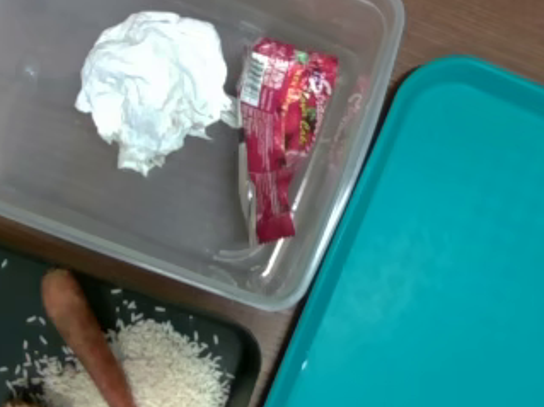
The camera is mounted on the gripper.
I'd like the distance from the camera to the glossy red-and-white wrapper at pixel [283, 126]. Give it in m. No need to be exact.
0.38

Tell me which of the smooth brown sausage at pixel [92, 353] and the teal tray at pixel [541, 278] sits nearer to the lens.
smooth brown sausage

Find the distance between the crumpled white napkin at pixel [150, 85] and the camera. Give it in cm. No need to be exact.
33

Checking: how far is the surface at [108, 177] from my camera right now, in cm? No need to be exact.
38

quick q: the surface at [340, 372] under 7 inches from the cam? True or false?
False

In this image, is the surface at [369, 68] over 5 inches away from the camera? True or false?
True

